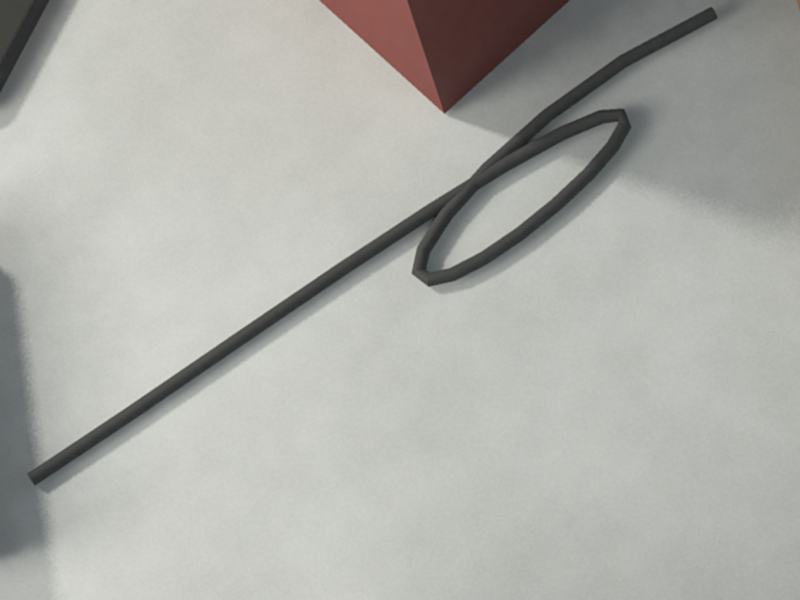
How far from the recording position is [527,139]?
807mm

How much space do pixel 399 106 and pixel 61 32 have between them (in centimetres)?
12.0

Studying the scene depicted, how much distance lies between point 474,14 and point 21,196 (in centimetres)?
16.2

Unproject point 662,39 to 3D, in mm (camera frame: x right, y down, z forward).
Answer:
(83, -82, 811)

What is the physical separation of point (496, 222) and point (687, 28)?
0.285 ft

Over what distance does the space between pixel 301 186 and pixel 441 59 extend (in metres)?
0.06

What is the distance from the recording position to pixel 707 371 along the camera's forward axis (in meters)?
0.77

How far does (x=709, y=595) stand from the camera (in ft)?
2.44

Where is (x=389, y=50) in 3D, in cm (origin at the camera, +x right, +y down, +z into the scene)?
(-0.3, -7.9, 81.4)

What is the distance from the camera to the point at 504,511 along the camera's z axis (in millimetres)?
764

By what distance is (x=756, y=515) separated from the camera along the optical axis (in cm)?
75.1

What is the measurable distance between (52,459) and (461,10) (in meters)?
0.19

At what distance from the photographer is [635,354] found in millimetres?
776

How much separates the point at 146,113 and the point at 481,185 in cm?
11.6

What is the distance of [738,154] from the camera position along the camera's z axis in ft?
2.61

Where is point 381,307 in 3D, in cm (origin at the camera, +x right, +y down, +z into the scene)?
(-0.6, 0.2, 79.6)

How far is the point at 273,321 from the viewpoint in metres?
0.80

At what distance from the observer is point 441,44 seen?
78.4cm
